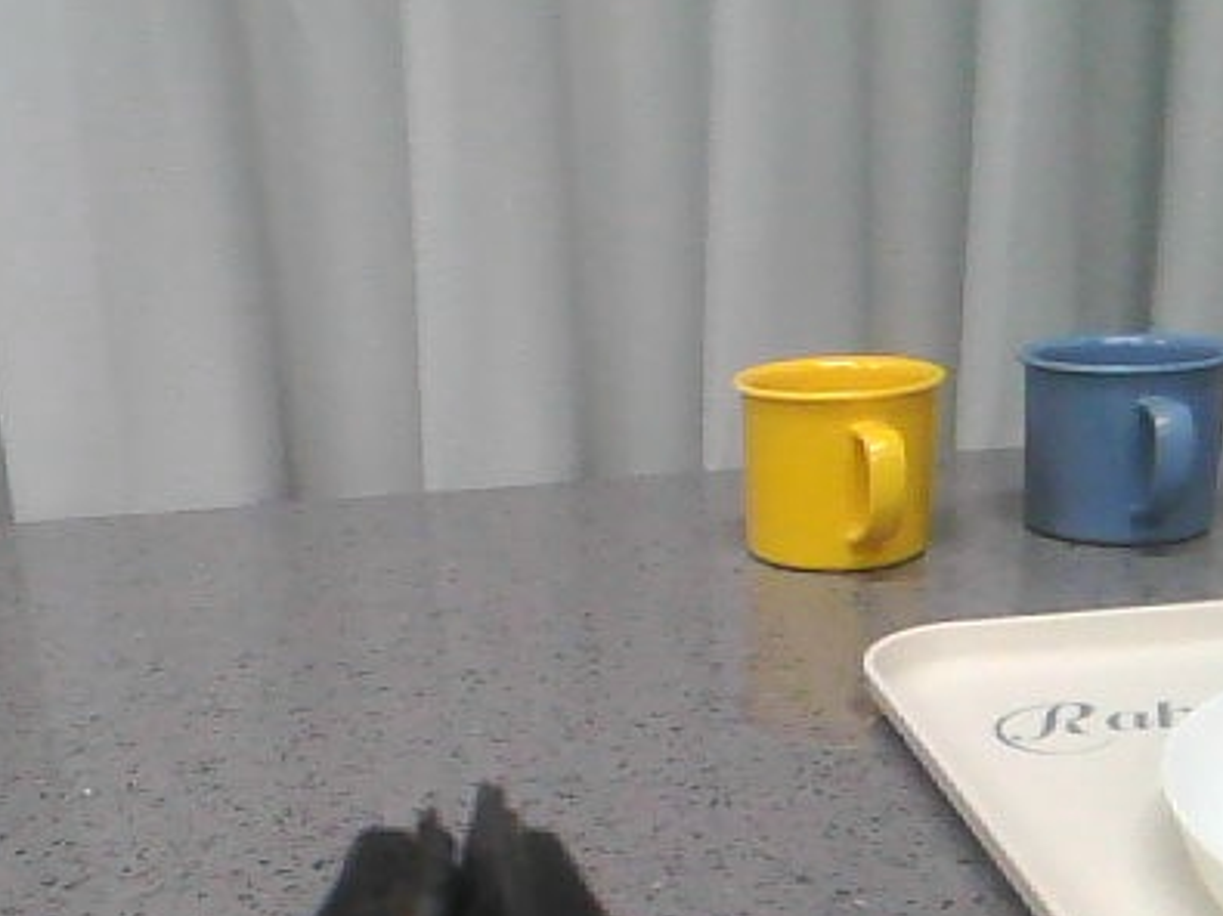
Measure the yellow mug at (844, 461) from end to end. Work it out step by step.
Physical size ≈ 6.6 cm
Edge pixels: (747, 461), (933, 461)
Apparent size = 933 - 747 = 186 px
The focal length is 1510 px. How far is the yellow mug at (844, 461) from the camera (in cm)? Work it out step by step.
Distance from the camera = focal length · physical size / apparent size = 1510 · 6.6 / 186 = 53.6 cm
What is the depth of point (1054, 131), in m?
0.680
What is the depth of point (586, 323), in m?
0.714
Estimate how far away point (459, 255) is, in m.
0.695
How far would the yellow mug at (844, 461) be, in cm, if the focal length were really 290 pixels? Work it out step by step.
Distance from the camera = focal length · physical size / apparent size = 290 · 6.6 / 186 = 10.3 cm
